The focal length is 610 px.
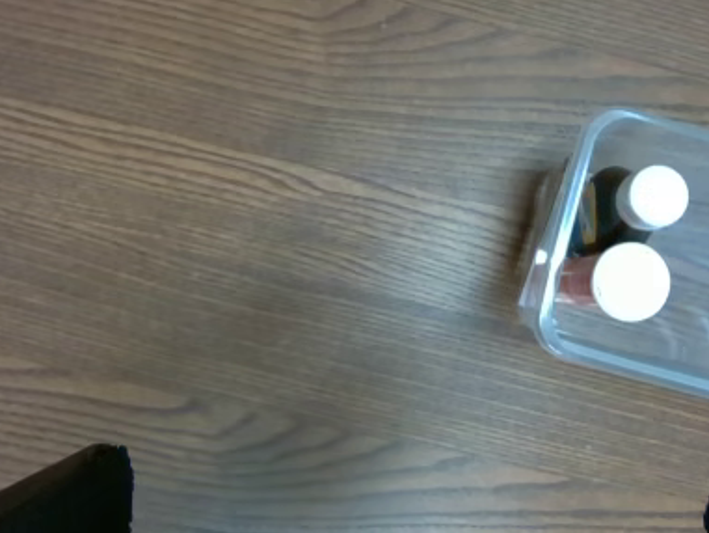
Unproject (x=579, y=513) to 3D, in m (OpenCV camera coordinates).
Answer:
(0.150, 0.165, 0.388)

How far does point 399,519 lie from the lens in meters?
0.39

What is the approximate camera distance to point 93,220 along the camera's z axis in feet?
1.33

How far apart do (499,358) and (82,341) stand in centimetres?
26.8

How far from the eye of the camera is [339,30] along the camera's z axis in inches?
15.94

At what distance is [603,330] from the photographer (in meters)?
0.39

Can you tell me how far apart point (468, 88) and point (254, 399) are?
249mm

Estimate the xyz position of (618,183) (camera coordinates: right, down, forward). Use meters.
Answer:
(0.140, -0.044, 0.307)

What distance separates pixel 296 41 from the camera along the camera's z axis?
406 millimetres

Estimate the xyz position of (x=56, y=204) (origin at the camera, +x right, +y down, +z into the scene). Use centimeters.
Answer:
(-18.9, -4.0, 40.7)

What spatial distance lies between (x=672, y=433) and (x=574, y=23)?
0.29 m

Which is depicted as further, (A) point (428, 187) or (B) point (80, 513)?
(A) point (428, 187)

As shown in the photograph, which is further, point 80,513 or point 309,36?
point 309,36

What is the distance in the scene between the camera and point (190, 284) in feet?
1.32

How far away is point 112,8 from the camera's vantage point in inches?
16.17

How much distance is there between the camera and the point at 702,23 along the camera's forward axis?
39.7 cm

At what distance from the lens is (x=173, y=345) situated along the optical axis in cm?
40.1

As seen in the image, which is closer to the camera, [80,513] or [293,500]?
[80,513]

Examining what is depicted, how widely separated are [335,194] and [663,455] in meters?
0.28

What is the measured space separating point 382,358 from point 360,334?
2.2 cm

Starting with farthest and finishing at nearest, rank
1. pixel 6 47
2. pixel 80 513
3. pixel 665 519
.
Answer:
pixel 6 47 → pixel 665 519 → pixel 80 513

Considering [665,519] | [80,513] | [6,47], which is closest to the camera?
[80,513]

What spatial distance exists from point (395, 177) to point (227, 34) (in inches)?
5.70
